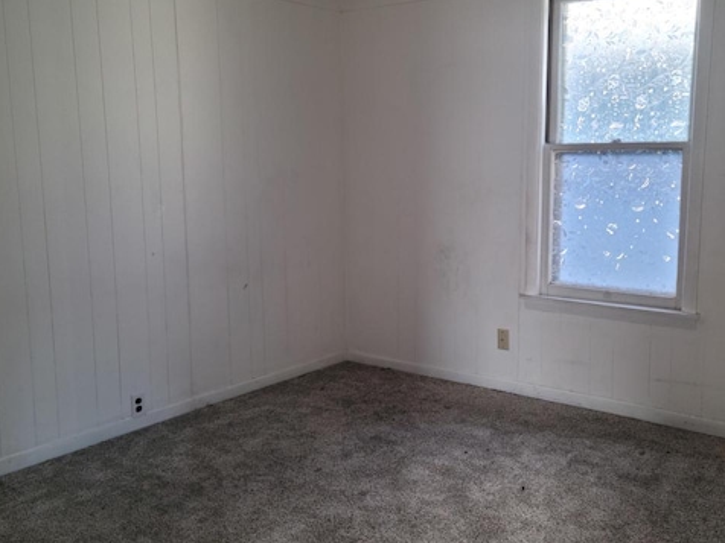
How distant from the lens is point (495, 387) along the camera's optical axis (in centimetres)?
392

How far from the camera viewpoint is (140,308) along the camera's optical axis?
3.43 meters

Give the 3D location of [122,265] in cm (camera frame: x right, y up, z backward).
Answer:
(-111, 3, -333)

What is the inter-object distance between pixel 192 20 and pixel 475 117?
155cm

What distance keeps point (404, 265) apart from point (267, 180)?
963 millimetres

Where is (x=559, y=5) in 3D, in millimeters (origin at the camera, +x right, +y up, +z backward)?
(1013, 1369, -3481)

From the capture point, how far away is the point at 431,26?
12.8 ft

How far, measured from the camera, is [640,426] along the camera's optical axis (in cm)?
332

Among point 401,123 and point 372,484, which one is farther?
point 401,123

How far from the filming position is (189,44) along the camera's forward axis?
3487 millimetres

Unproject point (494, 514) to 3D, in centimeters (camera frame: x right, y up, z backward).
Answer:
(48, -89, -255)

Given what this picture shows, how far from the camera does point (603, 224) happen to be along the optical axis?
345 centimetres

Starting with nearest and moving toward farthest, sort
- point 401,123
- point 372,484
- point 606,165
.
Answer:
1. point 372,484
2. point 606,165
3. point 401,123

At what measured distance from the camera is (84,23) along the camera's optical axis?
3.08 meters

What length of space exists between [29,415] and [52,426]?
12 cm

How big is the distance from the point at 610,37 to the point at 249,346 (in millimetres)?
2502

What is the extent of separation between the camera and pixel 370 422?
11.4 feet

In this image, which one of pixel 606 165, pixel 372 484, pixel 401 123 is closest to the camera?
pixel 372 484

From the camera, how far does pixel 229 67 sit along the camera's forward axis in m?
3.68

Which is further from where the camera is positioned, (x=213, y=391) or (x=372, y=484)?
(x=213, y=391)

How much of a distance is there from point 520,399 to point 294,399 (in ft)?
4.01

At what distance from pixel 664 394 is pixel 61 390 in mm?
2797

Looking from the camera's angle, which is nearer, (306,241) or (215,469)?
(215,469)
